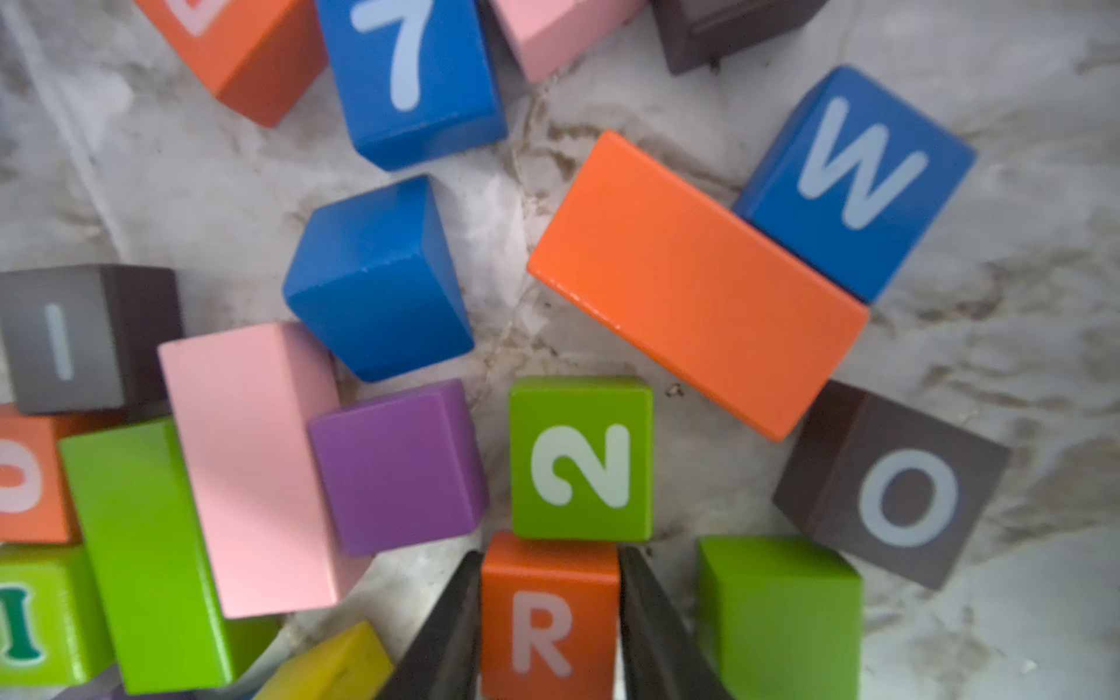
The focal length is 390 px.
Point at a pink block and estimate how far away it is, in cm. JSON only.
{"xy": [251, 380], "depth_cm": 8.3}
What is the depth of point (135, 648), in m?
0.091
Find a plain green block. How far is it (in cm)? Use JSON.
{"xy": [779, 591], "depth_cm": 8.0}
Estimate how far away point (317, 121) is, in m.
0.091
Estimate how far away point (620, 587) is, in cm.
8.6
